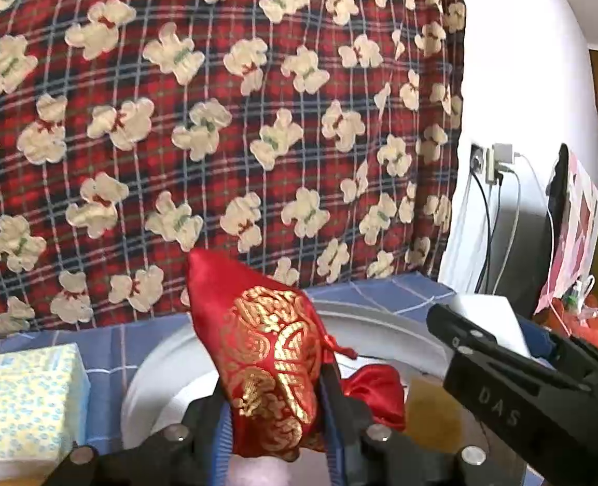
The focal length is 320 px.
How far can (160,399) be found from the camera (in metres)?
0.206

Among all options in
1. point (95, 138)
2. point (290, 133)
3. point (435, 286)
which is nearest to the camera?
point (95, 138)

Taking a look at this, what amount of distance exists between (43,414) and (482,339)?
0.834 ft

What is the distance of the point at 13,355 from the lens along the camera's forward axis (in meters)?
0.174

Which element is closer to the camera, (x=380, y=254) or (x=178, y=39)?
(x=178, y=39)

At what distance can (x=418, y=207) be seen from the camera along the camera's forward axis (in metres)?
0.576

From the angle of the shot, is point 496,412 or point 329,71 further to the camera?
point 329,71

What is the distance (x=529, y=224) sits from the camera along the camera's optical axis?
731 millimetres

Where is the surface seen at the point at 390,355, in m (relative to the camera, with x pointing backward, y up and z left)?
(-0.299, -0.111, -0.095)

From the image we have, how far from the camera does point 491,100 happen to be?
0.664 m

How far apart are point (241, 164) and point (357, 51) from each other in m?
0.259

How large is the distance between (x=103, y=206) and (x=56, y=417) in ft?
0.777

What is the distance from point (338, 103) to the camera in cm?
43.2

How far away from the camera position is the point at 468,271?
2.470 ft

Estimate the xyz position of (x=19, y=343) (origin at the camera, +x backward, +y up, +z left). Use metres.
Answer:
(-0.256, -0.105, 0.335)

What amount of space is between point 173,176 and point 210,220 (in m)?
0.076

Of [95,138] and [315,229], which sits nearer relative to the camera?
[95,138]

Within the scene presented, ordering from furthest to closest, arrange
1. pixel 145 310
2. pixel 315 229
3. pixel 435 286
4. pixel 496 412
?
1. pixel 435 286
2. pixel 315 229
3. pixel 145 310
4. pixel 496 412

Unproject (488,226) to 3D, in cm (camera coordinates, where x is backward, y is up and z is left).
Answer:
(-63.4, 5.3, -43.3)

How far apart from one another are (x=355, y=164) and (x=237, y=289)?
1.288 ft

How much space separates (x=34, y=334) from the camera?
0.921 ft

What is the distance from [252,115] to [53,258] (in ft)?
0.969

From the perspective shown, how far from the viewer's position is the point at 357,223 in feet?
1.677
